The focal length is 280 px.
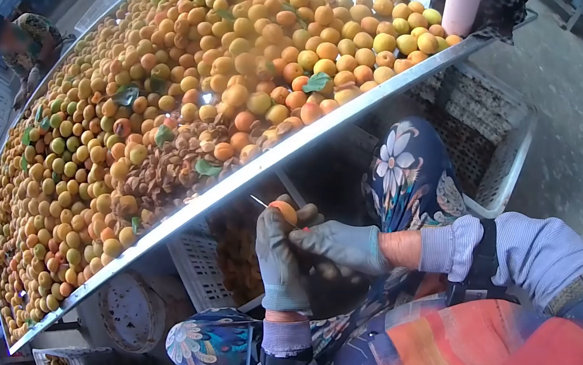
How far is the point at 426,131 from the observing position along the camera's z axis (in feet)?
1.23

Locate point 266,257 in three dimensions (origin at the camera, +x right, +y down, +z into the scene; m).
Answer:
(-0.032, 0.092, 0.330)

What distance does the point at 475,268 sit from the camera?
0.814 feet

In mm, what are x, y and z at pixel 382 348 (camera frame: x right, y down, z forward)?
(89, 174, 238)

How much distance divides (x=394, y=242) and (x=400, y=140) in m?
0.17

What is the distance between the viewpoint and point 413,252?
0.28 metres

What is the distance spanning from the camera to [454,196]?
371mm

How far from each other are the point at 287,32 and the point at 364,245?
0.44 metres

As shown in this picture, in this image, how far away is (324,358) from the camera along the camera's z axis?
38.3cm

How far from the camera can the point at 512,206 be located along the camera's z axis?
706 millimetres

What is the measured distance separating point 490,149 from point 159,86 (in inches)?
38.84

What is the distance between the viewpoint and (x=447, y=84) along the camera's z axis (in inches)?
27.30

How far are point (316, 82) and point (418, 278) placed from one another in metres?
0.35

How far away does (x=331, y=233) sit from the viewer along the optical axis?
332mm

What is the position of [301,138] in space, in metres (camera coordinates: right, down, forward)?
(0.014, -0.066, 0.415)

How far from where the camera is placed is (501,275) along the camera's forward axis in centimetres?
23.0
